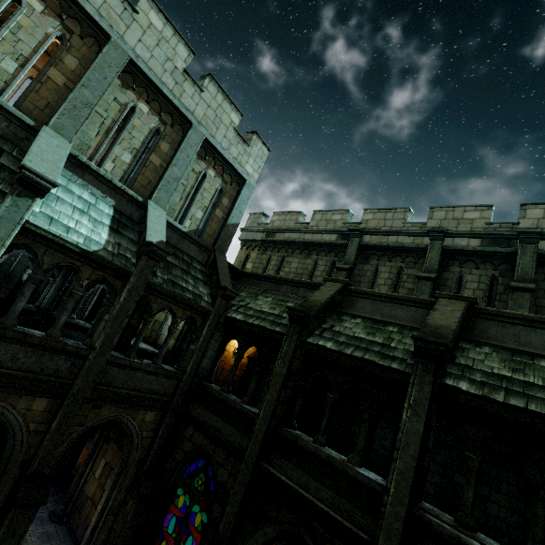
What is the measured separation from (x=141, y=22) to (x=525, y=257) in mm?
14613

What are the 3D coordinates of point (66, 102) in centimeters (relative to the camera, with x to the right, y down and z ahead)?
(-549, -453, 777)

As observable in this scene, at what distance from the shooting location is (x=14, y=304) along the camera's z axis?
6.78 metres

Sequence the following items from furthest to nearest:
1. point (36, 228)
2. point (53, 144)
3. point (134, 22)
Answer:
point (134, 22), point (53, 144), point (36, 228)

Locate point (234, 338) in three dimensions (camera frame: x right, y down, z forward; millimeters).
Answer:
(-1380, 2361, 10768)

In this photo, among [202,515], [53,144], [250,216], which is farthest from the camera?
[250,216]

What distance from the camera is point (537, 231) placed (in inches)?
400

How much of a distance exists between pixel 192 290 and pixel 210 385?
10.7 ft

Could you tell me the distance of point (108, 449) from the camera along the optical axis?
10965mm

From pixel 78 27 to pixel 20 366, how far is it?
8.96m

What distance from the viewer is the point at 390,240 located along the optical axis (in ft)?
44.5

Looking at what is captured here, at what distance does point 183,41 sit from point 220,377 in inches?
565

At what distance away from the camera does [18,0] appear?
705 cm

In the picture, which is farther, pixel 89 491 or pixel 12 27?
pixel 89 491

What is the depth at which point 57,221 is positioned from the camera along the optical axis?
708cm

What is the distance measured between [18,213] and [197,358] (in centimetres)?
653

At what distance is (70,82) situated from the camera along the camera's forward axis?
7.98 meters

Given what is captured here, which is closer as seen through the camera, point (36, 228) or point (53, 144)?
point (36, 228)

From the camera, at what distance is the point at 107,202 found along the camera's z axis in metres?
8.96

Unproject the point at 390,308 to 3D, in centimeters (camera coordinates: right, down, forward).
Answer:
(359, 109, 924)

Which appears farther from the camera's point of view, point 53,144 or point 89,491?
point 89,491

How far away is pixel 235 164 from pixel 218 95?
257 centimetres

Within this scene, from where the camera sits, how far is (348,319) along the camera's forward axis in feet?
31.0
